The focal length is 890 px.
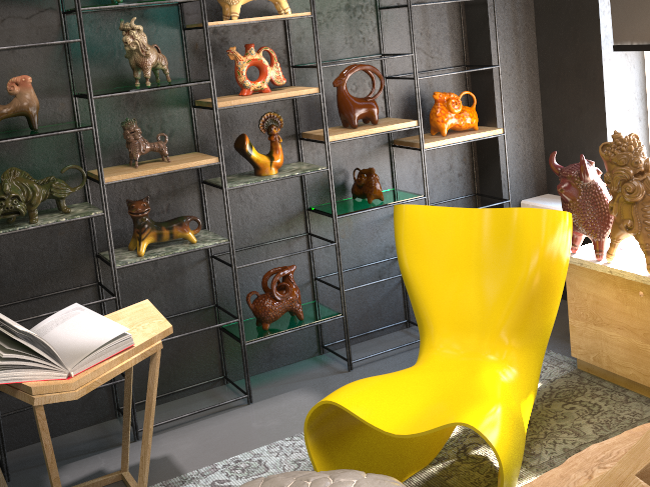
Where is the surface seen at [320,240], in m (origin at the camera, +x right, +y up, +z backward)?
(-0.02, 0.02, -4.24)

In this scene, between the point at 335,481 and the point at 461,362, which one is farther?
the point at 461,362

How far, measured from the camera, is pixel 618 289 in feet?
11.5

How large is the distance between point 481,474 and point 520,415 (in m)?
0.33

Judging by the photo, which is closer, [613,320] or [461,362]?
[461,362]

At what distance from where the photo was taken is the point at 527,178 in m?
4.55

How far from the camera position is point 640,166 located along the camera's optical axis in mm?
3257

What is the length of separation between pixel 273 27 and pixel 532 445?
6.71ft

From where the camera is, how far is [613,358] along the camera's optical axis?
11.9 ft

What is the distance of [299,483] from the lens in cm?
249

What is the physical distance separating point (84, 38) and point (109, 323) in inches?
42.0

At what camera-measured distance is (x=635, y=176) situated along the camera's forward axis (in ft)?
10.8

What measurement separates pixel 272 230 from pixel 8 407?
1325 mm

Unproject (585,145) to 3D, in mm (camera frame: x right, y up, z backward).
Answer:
(1275, 479, -4317)

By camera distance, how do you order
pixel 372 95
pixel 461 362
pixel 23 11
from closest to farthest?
1. pixel 461 362
2. pixel 23 11
3. pixel 372 95

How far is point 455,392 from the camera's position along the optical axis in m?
2.92

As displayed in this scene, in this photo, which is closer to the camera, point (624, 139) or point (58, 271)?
point (624, 139)

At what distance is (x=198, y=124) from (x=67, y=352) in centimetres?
124

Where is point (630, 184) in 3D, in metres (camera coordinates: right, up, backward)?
(1.12, 0.22, -3.27)

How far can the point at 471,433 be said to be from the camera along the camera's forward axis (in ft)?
11.3

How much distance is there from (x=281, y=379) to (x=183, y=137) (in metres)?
1.18

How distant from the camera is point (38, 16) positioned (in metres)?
3.43

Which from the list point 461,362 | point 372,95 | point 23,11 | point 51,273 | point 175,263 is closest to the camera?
point 461,362
